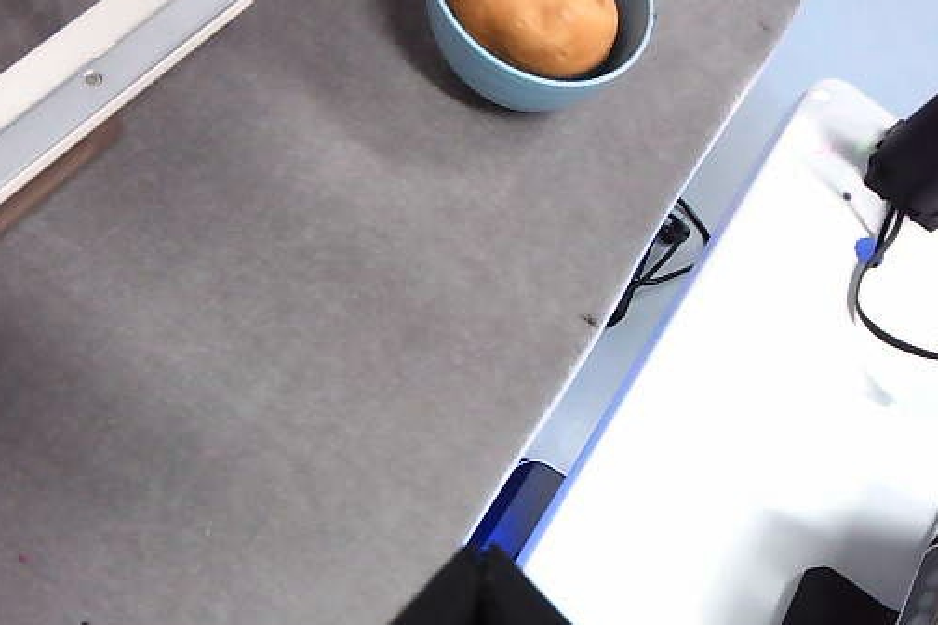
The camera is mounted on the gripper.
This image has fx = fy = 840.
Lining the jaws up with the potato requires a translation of 2.7 centimetres right and 10.5 centimetres up.
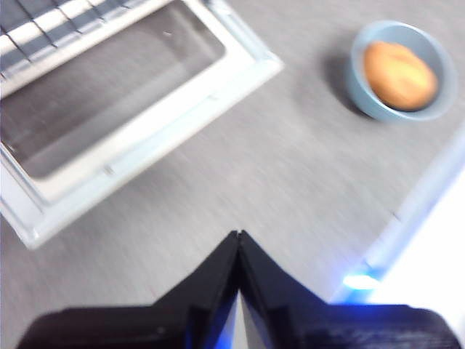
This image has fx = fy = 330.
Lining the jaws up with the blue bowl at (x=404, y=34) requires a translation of 19.5 centimetres right and 8.9 centimetres up.
